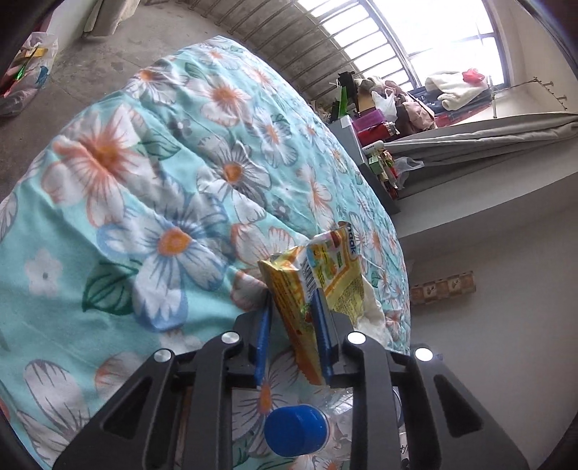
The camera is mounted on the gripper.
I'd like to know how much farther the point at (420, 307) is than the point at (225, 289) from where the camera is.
The point at (420, 307) is 142.5 cm farther back.
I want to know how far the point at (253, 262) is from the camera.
Somewhere near 13.6 cm.
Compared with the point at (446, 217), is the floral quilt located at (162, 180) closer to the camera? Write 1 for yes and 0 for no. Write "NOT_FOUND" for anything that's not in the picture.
1
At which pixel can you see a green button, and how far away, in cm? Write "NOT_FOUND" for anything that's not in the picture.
NOT_FOUND
